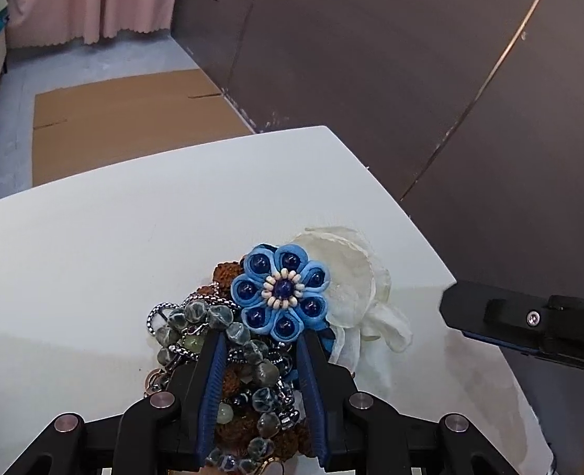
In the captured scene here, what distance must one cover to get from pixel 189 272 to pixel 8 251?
0.352 ft

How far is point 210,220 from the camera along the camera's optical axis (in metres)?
0.183

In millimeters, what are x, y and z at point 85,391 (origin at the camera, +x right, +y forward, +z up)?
(-88, 106, -66)

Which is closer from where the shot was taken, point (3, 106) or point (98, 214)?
point (98, 214)

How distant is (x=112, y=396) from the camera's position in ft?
0.363

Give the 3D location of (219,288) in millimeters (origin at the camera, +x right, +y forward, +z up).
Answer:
(-32, 138, -22)

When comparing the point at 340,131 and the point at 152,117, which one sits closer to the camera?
the point at 340,131

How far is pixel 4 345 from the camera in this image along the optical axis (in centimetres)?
9.9

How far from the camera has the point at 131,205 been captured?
6.74 inches

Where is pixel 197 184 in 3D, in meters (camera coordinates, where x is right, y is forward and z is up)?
(-0.059, 0.196, 0.034)

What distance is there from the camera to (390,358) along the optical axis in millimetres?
167

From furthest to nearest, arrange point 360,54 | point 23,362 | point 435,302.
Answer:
point 360,54 > point 435,302 > point 23,362

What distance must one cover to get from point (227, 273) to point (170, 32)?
5.513 feet

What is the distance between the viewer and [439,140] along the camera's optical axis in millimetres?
538

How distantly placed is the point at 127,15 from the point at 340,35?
3.570ft

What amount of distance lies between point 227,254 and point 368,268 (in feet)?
0.251

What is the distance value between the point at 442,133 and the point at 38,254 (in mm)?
606

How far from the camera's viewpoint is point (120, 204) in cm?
16.9

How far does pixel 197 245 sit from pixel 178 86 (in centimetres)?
110.0

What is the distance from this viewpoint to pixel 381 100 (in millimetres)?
613

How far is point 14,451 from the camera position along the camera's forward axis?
7.5 cm

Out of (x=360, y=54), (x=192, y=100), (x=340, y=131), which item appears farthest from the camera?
(x=192, y=100)
